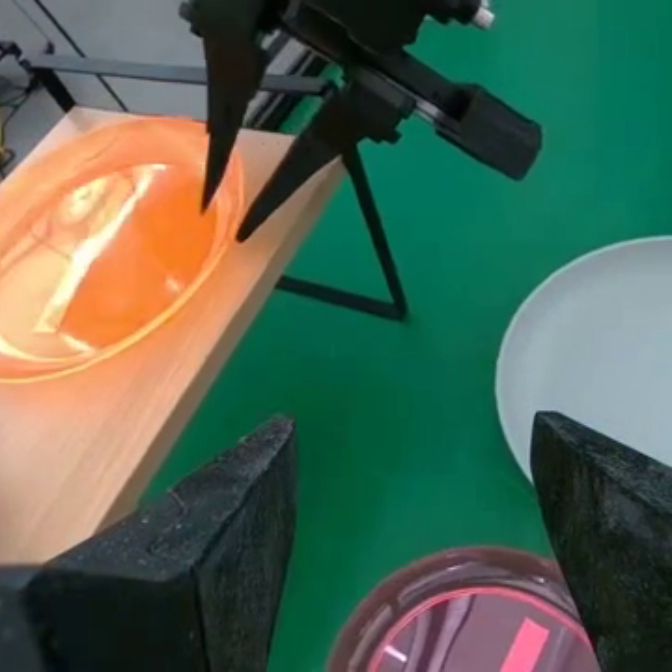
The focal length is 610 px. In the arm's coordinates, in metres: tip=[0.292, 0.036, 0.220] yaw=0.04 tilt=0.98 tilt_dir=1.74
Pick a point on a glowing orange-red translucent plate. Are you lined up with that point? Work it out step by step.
Glowing orange-red translucent plate: at (88, 249)
Going straight down, the gripper lands at: (475, 650)
Error right in the image: about -0.168 m
Error up in the image: about 0.167 m
Image right, in the arm's axes = (cos(yaw), sin(yaw)) = (cos(0.04), sin(0.04)) = (0.999, 0.040)
Image up, in the arm's axes = (-sin(yaw), cos(yaw)) = (-0.040, 0.999)
Move = error right * image right + error up * image up = -0.168 * (0.999, 0.040) + 0.167 * (-0.040, 0.999) = (-0.175, 0.160) m
Target = tip + move = (0.292, 0.036) + (-0.175, 0.160) = (0.117, 0.196) m
Length of the move = sqrt((-0.175)^2 + 0.160^2) = 0.237 m
Lined up (within 0.02 m)? 0.237 >= 0.02, so no
